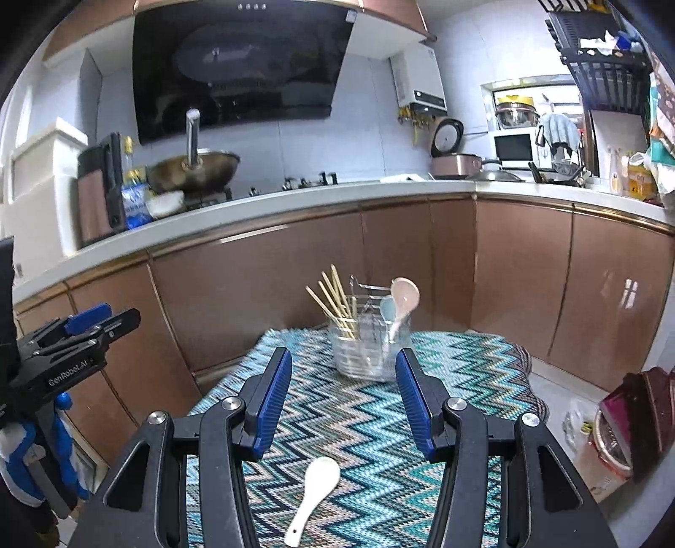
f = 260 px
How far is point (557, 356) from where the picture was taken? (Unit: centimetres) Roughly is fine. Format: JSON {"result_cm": 78}
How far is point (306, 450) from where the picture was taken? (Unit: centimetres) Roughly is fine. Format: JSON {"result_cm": 32}
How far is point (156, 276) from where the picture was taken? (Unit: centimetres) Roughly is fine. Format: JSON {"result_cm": 48}
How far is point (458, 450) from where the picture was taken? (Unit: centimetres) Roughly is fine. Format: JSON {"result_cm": 6}
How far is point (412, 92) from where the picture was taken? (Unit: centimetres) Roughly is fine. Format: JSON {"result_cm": 116}
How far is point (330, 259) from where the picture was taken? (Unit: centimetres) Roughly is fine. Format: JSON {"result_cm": 70}
